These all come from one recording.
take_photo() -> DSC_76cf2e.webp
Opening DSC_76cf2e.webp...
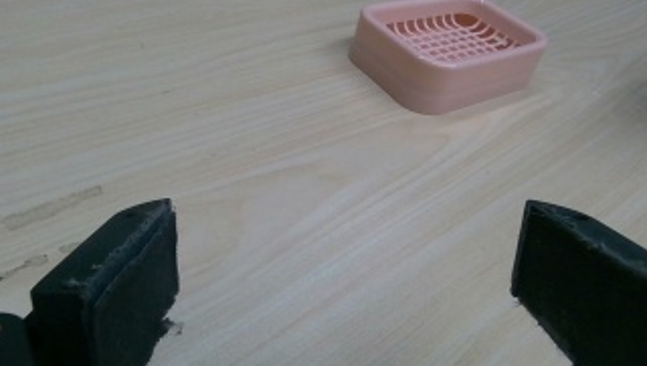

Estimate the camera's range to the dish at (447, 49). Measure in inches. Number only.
12.2

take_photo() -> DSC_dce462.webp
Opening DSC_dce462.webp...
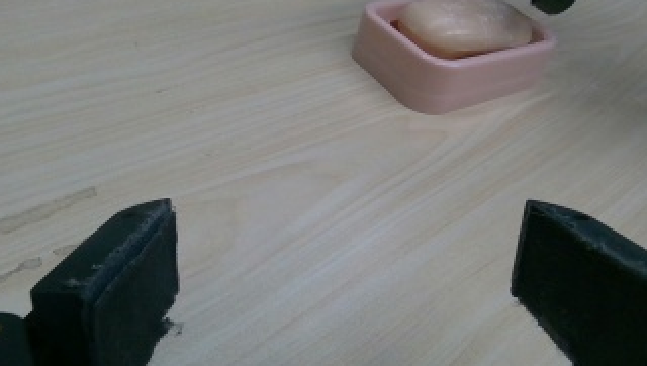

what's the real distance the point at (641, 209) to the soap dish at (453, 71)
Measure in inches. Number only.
5.1

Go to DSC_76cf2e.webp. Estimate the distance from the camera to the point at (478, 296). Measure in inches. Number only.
7.6

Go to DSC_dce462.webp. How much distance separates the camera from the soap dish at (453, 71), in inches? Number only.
10.4

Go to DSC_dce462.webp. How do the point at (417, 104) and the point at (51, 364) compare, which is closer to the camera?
point at (51, 364)

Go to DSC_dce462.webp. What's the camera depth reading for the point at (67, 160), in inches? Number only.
8.0

